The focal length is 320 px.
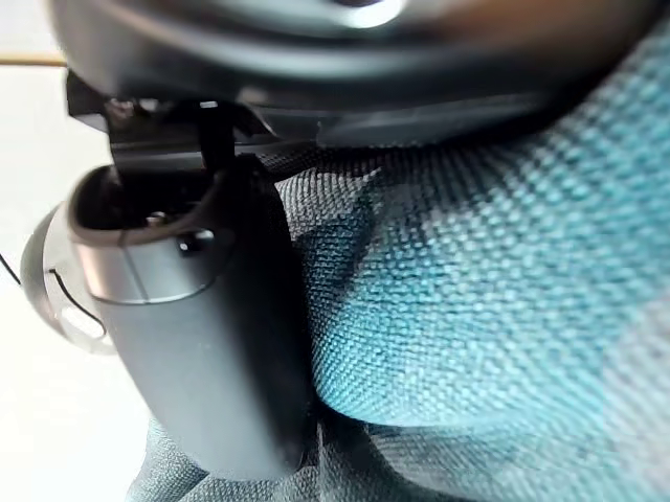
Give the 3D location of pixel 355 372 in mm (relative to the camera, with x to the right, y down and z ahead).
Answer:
(3, 25, 66)

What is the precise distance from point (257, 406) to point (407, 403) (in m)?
0.032

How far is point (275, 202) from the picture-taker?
69mm

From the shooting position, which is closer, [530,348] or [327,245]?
[530,348]

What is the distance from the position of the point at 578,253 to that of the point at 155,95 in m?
0.070

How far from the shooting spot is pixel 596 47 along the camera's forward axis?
0.140 ft

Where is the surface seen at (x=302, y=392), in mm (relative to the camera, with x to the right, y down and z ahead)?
(-9, 32, 75)

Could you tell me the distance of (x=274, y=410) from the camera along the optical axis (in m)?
0.071

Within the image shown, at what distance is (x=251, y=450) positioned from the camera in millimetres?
74

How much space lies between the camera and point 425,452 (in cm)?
7.1

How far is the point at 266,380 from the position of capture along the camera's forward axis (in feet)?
0.223

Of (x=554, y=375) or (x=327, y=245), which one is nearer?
(x=554, y=375)

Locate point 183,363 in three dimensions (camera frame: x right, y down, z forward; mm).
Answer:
(-30, 21, 62)

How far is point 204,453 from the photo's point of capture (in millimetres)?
76

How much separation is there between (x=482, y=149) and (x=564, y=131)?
1.3cm

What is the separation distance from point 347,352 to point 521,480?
1.59 inches

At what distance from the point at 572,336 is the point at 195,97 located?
0.070m

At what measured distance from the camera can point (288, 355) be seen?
2.77 inches

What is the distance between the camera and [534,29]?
0.041 m

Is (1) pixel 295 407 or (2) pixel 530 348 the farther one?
(1) pixel 295 407
